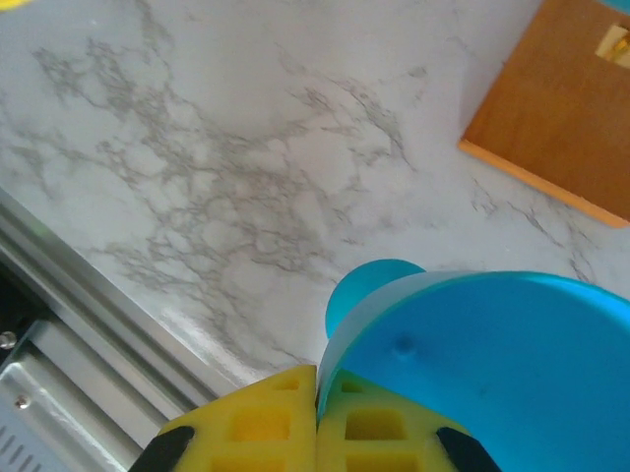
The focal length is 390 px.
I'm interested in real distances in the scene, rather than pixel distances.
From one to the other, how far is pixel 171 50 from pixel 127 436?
31.6cm

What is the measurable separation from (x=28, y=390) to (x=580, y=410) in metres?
0.37

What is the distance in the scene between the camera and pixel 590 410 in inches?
4.24

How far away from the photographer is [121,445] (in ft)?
0.96

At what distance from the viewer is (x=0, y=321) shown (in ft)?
1.00

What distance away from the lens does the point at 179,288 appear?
0.30 m

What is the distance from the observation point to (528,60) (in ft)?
0.87

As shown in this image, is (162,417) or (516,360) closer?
(516,360)

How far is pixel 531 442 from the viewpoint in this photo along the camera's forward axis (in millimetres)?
117

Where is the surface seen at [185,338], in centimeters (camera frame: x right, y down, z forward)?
(-9.9, 7.6, 29.5)

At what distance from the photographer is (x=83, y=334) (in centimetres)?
31.0

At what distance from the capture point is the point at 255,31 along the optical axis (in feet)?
1.05

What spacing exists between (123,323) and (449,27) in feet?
1.14

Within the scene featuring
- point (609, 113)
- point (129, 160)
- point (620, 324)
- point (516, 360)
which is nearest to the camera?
point (620, 324)

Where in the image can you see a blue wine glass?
[492, 365]

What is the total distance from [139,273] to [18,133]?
178 mm

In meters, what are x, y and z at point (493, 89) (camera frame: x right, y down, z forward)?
(0.124, -0.103, 0.266)

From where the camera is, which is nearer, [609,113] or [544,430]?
[544,430]
